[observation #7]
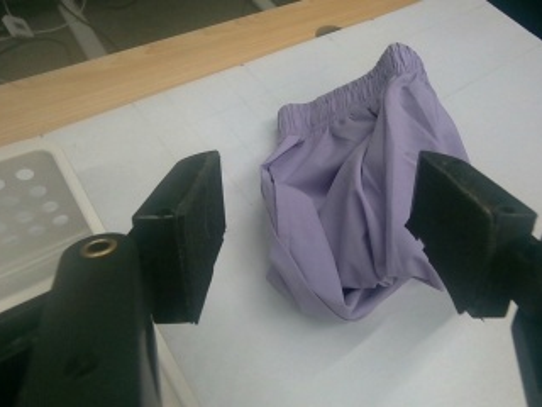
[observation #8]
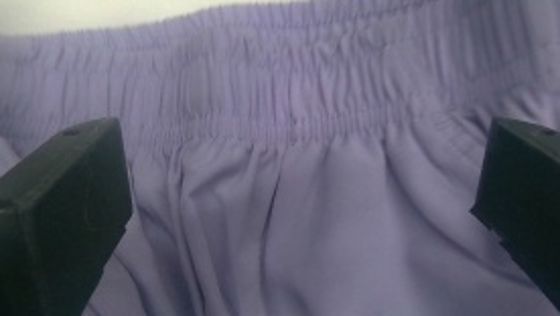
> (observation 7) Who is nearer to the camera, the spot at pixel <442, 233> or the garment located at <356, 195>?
the spot at pixel <442, 233>
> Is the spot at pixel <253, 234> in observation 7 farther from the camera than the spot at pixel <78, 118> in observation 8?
yes
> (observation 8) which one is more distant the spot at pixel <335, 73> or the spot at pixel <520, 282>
the spot at pixel <335, 73>
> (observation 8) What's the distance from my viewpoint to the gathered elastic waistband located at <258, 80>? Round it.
6 inches
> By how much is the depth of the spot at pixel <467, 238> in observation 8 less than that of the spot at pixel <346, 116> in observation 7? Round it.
7 inches
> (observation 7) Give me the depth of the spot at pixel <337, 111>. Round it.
12 inches
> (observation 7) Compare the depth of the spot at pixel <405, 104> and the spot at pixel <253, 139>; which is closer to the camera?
the spot at pixel <405, 104>
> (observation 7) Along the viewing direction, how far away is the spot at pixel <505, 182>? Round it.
13 inches
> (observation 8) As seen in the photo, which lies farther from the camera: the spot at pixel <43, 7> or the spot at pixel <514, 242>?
the spot at pixel <43, 7>
